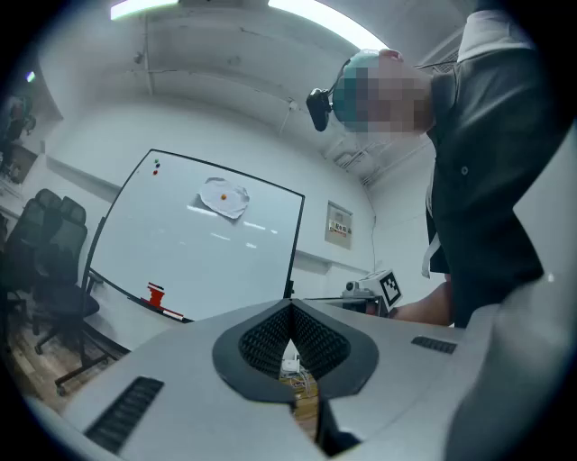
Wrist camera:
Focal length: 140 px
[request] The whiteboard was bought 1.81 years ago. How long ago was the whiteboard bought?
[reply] It was bought 1.81 years ago.
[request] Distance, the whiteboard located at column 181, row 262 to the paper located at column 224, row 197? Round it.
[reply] I get 41cm.
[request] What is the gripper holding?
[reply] The gripper doesn't appear to be holding anything.
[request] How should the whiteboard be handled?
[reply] Hold it by its frame and avoid scratching the glossy surface.
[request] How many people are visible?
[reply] One person.
